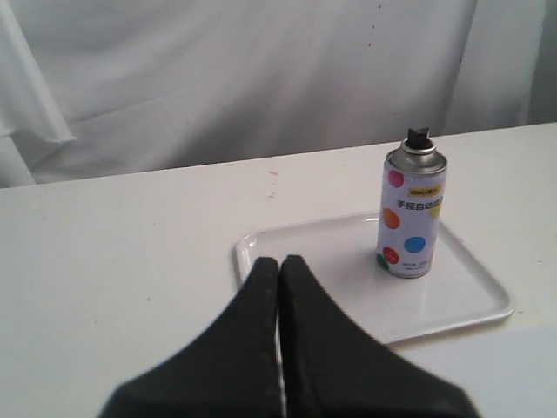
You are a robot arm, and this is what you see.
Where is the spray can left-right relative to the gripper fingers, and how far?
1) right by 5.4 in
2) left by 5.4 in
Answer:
1) right by 5.4 in
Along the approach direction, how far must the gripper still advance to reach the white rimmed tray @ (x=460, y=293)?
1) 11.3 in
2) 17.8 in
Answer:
1) 11.3 in
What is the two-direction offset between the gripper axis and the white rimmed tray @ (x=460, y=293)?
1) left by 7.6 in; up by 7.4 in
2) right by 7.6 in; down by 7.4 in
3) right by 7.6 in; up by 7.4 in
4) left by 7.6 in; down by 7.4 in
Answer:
2) right by 7.6 in; down by 7.4 in
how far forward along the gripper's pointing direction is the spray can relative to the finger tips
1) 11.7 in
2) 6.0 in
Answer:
1) 11.7 in
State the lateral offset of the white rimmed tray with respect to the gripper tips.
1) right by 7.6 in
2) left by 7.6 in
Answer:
1) right by 7.6 in
